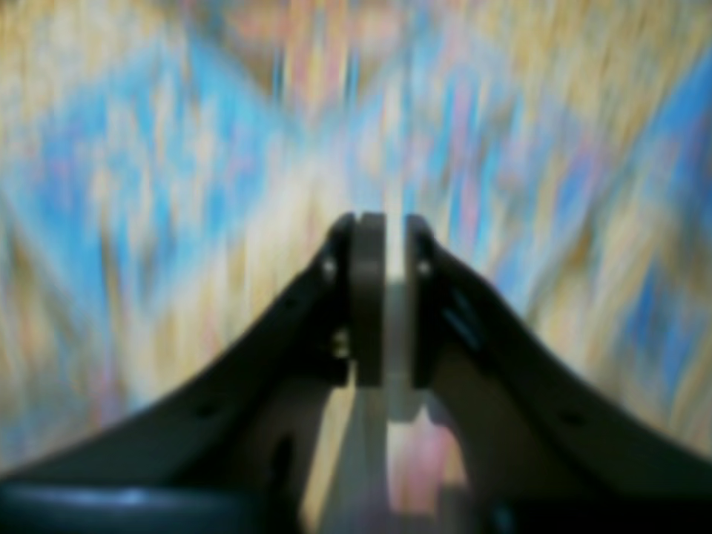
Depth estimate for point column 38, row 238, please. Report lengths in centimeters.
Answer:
approx. 16.3 cm
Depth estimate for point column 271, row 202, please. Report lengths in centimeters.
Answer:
approx. 16.2 cm
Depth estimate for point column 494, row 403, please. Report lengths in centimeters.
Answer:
approx. 6.3 cm
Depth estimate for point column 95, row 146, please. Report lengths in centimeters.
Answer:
approx. 17.4 cm
